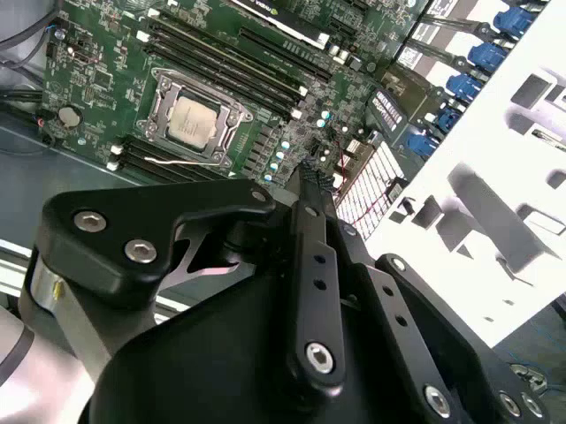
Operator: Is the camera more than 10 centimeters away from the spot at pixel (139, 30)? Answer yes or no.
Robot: Yes.
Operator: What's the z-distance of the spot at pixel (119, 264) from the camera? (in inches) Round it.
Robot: 3 inches.
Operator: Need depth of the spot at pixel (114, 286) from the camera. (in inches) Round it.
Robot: 3 inches.
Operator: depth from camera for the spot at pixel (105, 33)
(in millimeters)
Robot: 187 millimeters.
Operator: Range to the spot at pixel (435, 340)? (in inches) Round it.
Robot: 4 inches.
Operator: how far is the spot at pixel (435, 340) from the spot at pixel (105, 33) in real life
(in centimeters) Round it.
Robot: 21 centimeters.
